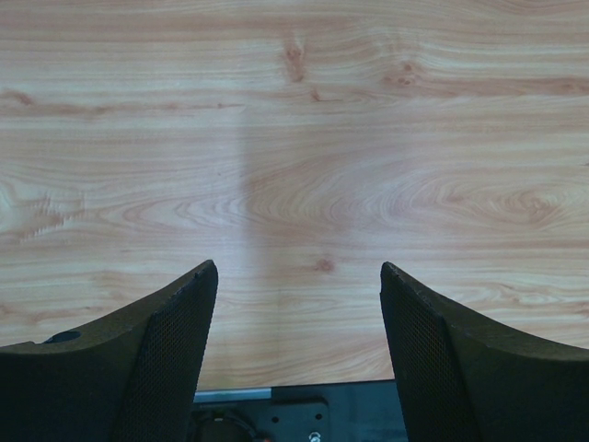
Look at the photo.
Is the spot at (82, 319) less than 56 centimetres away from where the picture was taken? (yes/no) yes
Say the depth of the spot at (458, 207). about 31.3 centimetres
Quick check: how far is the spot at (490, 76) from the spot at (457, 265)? about 16.3 centimetres
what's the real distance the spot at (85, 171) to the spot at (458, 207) about 31.4 centimetres
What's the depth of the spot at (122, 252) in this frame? about 29.9 centimetres
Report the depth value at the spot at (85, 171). about 28.5 centimetres
